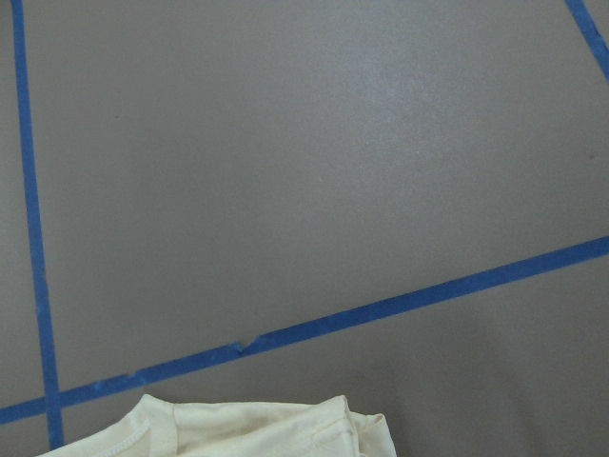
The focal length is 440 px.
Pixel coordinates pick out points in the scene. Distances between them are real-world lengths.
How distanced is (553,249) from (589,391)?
0.077 m

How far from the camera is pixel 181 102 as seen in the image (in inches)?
12.58

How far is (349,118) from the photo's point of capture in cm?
29.4

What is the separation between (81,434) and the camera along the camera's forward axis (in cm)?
27.0

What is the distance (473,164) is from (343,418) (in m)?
0.170

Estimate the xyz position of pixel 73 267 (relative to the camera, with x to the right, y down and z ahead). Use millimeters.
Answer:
(-158, 27, 300)

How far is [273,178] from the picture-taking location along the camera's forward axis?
292mm

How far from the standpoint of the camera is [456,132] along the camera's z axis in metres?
0.280

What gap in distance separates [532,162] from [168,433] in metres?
0.272

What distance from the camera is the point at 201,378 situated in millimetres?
267

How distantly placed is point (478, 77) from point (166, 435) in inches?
11.66

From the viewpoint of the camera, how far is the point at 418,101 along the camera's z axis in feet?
0.949

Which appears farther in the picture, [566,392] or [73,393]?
[73,393]

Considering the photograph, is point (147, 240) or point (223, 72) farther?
point (223, 72)

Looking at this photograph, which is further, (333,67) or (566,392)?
(333,67)

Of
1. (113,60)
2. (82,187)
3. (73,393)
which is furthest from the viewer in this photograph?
(113,60)

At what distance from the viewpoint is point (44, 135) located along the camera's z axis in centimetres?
33.3

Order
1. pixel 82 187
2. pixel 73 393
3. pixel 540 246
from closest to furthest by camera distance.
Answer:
pixel 540 246, pixel 73 393, pixel 82 187

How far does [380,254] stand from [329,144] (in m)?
0.081

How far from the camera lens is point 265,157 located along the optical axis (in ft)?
0.975

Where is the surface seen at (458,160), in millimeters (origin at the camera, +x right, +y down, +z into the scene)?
(95, -42, 275)

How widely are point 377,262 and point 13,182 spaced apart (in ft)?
0.895

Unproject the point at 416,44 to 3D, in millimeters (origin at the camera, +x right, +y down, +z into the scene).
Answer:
(75, -125, 300)
